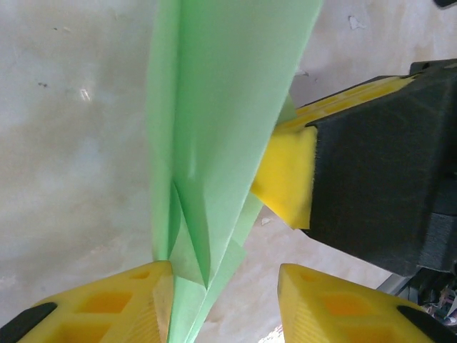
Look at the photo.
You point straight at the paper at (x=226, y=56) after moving 0 millimetres left and 67 millimetres up.
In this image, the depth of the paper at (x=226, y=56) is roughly 80 millimetres.
